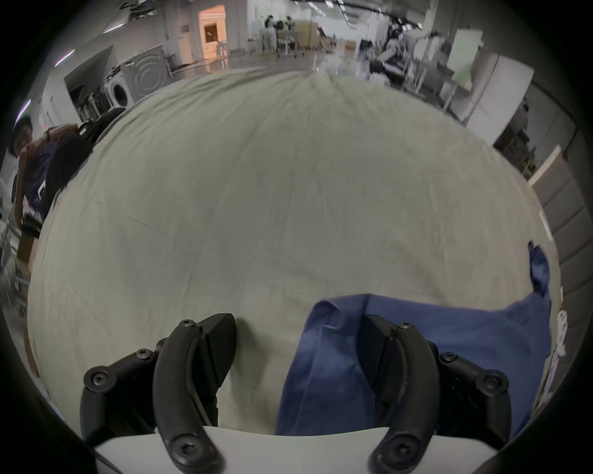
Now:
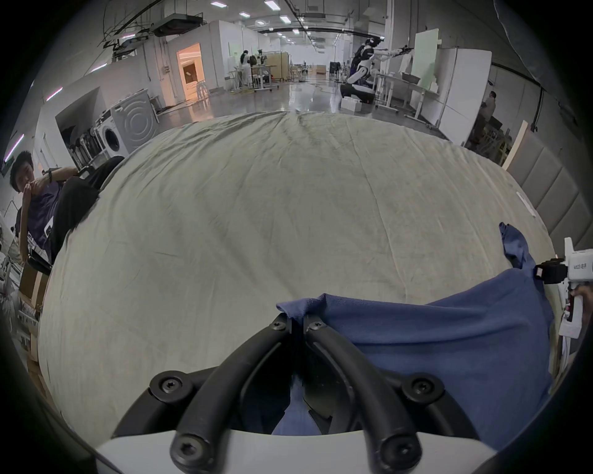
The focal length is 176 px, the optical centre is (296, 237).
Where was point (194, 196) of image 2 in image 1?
[189, 145]
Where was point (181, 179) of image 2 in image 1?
[178, 127]
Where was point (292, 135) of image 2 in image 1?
[323, 90]
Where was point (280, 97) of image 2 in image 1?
[305, 64]
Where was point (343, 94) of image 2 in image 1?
[371, 71]
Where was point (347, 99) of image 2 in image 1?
[376, 76]
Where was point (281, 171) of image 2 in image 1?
[307, 124]
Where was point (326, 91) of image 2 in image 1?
[354, 65]
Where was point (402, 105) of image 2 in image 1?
[431, 95]
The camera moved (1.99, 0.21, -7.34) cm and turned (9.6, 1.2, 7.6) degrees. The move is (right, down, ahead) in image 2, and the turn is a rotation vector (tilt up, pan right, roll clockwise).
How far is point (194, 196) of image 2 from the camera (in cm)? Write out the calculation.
Match in image 1: (189, 145)
Lens distortion: too large to triangulate
Estimated depth ~ 27.3 cm
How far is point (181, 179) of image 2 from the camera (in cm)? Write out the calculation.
Match in image 1: (178, 127)
Lens distortion: too large to triangulate
Estimated depth ~ 30.9 cm
